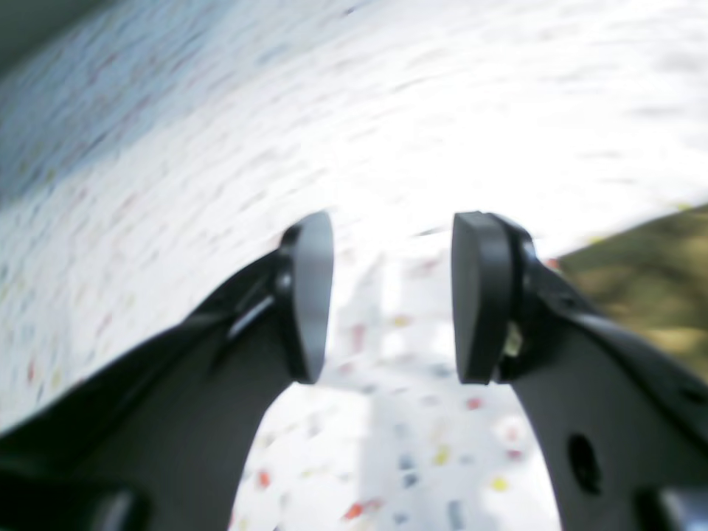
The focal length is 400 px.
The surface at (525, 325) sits 0.083 meters from the camera.
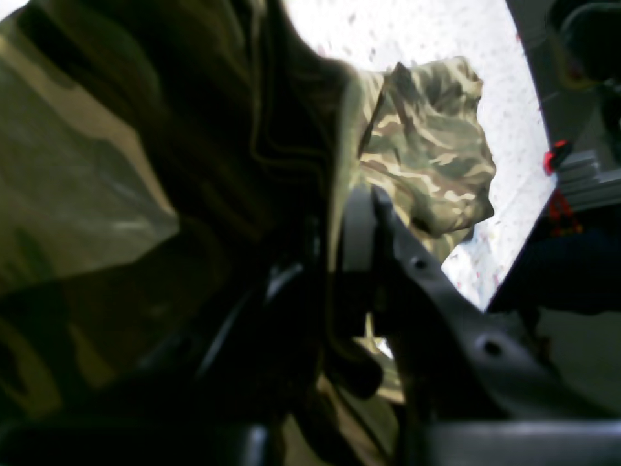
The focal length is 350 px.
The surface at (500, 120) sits 0.503 meters from the camera.
